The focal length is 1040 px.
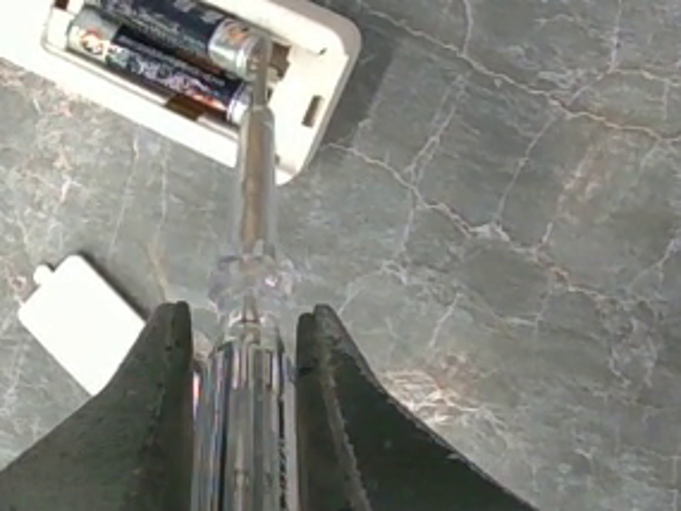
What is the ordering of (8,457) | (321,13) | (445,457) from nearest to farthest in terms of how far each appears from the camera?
1. (445,457)
2. (321,13)
3. (8,457)

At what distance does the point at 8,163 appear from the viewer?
24.3cm

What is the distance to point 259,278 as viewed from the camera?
152mm

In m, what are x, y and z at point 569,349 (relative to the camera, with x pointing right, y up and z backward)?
(0.050, -0.021, -0.234)

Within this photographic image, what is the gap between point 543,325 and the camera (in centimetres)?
23.4

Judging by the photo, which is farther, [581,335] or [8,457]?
[8,457]

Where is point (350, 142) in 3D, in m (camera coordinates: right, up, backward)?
(0.002, 0.025, -0.229)

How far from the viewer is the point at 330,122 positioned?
22.9cm

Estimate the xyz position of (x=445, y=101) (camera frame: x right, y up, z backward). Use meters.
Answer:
(0.022, 0.033, -0.224)

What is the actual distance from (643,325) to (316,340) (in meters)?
0.124

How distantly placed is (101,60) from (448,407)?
110mm

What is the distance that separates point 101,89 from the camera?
214 mm

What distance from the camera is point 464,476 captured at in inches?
3.45

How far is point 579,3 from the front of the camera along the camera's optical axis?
0.214 metres

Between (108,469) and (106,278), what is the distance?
165 mm

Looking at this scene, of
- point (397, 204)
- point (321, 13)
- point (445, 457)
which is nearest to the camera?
point (445, 457)

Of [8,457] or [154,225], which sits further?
[8,457]

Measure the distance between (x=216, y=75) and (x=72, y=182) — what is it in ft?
0.174

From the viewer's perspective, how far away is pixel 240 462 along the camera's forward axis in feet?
0.377

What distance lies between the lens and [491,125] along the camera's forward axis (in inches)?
8.81

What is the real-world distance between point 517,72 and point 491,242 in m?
0.037

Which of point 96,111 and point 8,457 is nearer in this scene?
point 96,111
